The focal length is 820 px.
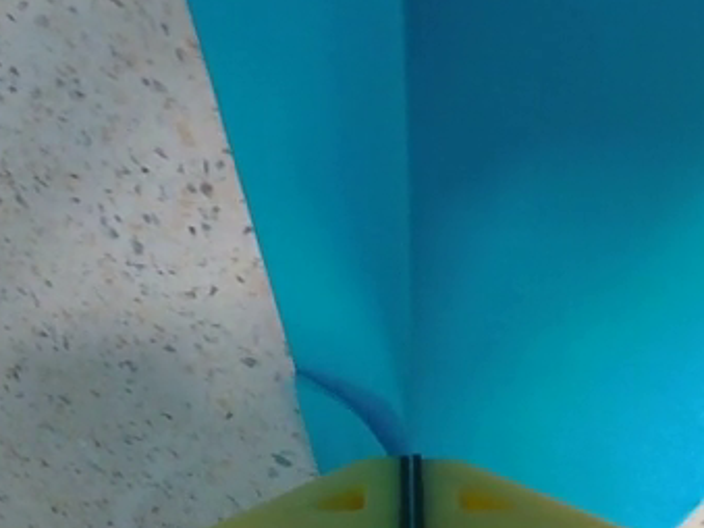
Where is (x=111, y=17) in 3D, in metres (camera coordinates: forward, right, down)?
(0.154, -0.046, -0.047)

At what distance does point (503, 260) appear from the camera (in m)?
0.131

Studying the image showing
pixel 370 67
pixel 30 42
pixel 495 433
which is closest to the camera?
pixel 370 67

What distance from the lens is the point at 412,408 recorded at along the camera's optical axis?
155 millimetres

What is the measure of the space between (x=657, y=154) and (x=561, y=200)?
1.6 cm

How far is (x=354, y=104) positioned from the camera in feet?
0.435

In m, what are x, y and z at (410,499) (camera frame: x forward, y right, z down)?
(0.080, 0.006, 0.023)

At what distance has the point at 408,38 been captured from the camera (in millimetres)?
122

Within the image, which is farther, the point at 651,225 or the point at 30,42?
the point at 30,42

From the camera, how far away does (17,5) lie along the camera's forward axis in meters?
0.165

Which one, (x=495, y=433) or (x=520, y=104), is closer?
(x=520, y=104)

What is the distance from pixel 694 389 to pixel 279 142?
0.266ft

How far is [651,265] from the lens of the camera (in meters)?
0.119

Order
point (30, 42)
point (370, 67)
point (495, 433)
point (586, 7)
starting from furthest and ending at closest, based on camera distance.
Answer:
point (30, 42)
point (495, 433)
point (370, 67)
point (586, 7)

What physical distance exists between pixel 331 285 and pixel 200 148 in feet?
0.120

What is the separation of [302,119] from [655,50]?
0.061 metres

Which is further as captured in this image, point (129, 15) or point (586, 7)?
point (129, 15)

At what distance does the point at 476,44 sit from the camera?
11.6 centimetres

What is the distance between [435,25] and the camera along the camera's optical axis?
11.9 cm

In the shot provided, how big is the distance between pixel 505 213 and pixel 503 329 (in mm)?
22

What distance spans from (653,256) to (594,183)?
0.045 ft

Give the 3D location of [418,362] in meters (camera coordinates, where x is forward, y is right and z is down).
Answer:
(0.149, 0.012, 0.018)

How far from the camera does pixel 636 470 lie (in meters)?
0.138
